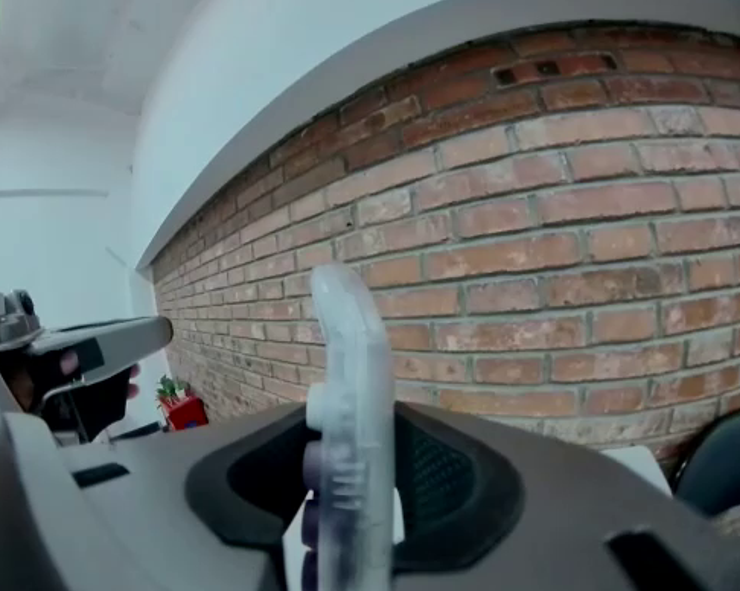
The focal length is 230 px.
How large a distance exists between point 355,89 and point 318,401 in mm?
482

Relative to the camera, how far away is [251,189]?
0.578m

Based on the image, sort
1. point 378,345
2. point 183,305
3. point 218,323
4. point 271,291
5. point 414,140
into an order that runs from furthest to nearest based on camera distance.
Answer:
point 183,305
point 218,323
point 271,291
point 414,140
point 378,345

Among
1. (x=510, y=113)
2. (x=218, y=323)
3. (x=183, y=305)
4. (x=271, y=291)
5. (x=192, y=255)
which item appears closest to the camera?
(x=510, y=113)

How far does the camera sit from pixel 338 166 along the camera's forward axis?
42.7cm

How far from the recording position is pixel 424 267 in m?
0.373

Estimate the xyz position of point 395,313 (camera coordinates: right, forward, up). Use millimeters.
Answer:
(45, 409, -31)

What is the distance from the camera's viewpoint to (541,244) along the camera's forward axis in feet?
0.924

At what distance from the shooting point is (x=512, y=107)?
0.261 meters

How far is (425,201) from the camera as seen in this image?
1.167 ft

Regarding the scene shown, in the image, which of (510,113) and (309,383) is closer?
(510,113)

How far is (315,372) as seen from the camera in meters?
0.531

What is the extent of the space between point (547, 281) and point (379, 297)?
0.889 feet

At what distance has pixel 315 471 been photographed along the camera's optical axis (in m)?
0.082

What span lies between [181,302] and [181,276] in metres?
0.147

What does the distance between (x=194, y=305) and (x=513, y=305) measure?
119.0 cm

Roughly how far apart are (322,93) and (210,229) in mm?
670

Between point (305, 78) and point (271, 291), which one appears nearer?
point (305, 78)

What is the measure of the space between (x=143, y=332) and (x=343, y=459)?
0.512 feet

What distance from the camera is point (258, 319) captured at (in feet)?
2.063

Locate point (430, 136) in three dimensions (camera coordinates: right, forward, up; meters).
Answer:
(0.103, 0.333, 0.264)

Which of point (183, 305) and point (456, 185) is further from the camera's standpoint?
point (183, 305)

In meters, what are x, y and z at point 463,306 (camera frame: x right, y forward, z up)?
(0.147, 0.349, -0.018)
